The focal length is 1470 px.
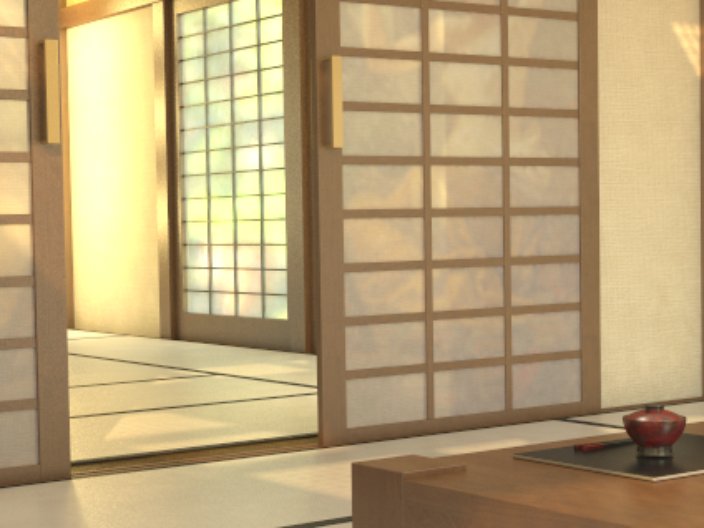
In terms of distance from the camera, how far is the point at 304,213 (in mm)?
8460

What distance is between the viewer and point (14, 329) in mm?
4215

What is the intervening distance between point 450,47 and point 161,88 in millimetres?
4720

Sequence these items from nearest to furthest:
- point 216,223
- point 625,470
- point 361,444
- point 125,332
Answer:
point 625,470 < point 361,444 < point 216,223 < point 125,332

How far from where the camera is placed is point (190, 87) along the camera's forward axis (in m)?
9.51

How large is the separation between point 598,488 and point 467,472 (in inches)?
9.2

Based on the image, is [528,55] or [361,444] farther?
[528,55]

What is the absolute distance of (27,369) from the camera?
4.24m

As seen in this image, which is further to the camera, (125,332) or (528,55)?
(125,332)

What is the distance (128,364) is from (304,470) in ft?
12.0

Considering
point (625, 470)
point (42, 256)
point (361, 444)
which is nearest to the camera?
point (625, 470)

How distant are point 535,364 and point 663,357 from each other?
0.82 meters

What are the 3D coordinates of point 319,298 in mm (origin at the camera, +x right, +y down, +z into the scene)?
(-109, 113, 4888)

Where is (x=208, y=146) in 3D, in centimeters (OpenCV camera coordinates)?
(-92, -75, 936)

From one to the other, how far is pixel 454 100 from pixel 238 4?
13.3ft

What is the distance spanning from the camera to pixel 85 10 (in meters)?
10.4

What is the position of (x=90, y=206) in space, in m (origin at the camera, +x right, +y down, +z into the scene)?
(-1.90, -0.42, 10.61)

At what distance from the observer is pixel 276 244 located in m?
8.78

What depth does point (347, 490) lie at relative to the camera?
4054 millimetres

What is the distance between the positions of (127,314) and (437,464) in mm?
8068

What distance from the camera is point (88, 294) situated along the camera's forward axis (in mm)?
10677

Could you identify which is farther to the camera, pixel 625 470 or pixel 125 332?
pixel 125 332

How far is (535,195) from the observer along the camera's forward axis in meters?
5.49
